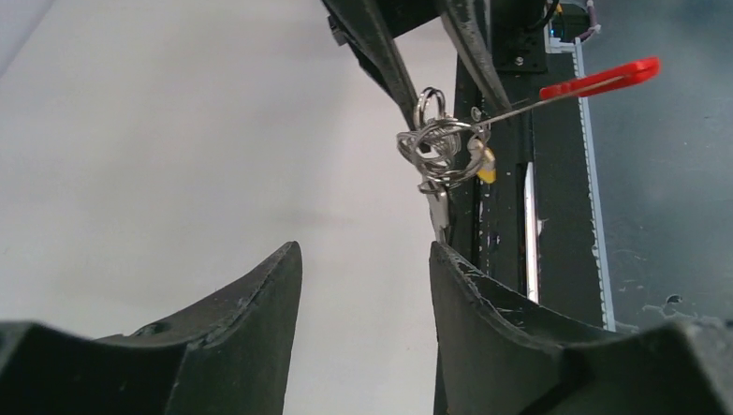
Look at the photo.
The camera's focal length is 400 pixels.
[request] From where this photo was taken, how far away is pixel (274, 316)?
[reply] It's about 0.105 m away.
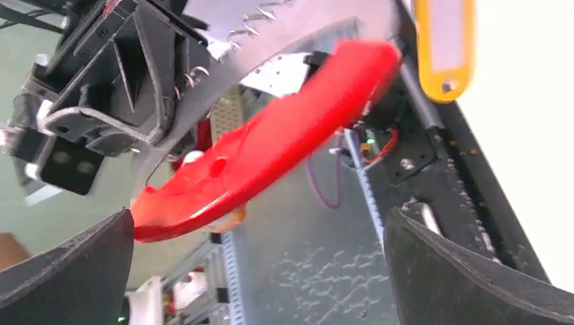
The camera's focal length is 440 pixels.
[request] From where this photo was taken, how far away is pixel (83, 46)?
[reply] It's about 0.232 m away.
